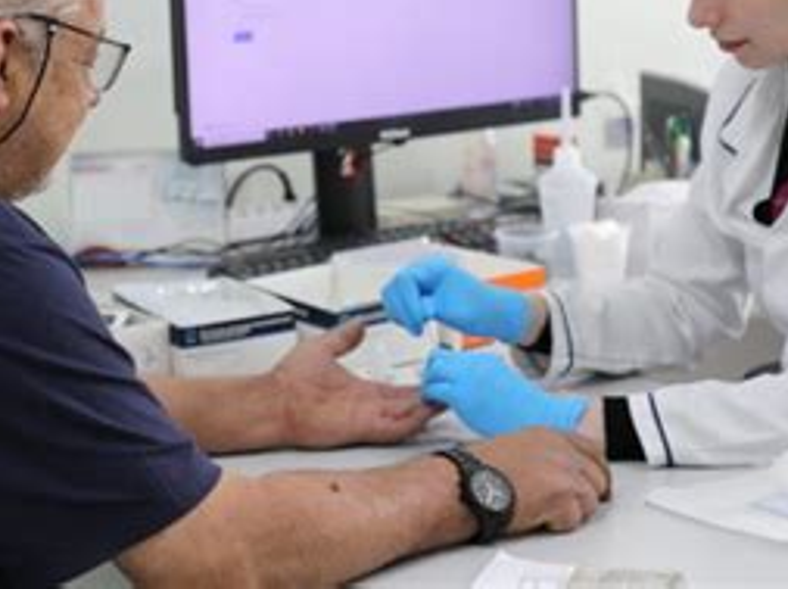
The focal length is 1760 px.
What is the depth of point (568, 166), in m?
2.436
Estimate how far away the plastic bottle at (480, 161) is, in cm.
279.7
